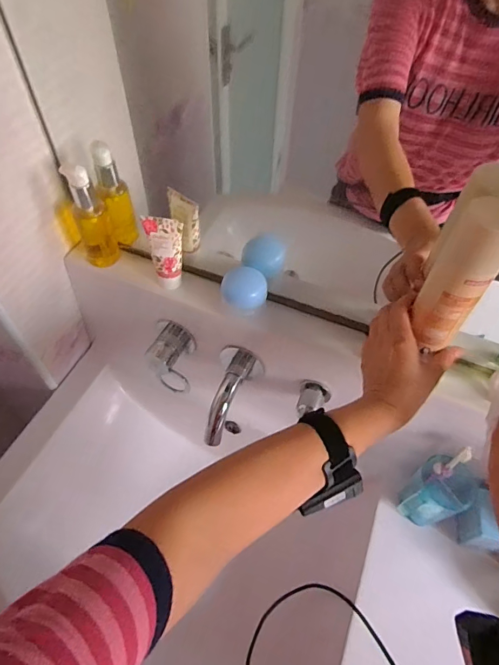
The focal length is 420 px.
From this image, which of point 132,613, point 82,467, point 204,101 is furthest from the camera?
point 204,101

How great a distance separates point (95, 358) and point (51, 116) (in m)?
0.390

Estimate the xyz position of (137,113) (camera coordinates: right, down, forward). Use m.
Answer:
(-0.226, -0.444, 0.842)

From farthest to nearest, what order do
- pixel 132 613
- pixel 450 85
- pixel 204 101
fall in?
pixel 204 101, pixel 450 85, pixel 132 613

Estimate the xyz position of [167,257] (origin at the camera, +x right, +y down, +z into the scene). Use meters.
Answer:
(-0.105, -0.097, 0.532)

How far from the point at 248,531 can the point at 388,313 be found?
0.258m

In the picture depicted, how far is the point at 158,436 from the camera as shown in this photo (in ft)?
2.238

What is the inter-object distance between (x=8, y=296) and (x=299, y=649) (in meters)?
0.587

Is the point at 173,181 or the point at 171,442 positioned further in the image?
the point at 173,181

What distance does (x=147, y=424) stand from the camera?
67.9 cm

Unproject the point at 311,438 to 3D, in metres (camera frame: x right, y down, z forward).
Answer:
(0.053, 0.091, 0.358)

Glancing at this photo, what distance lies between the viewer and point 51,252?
580 millimetres

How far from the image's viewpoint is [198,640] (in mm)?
541

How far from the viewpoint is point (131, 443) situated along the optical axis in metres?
0.668

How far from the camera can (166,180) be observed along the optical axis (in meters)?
1.149

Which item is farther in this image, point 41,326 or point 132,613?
point 41,326

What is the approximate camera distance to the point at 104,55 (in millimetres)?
551

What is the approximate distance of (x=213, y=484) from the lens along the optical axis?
30.9 cm

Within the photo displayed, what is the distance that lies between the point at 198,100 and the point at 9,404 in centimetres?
89.6

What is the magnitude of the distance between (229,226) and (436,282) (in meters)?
0.630

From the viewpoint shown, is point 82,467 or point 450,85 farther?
point 450,85

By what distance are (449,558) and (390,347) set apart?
0.364 m

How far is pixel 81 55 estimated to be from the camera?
516 millimetres
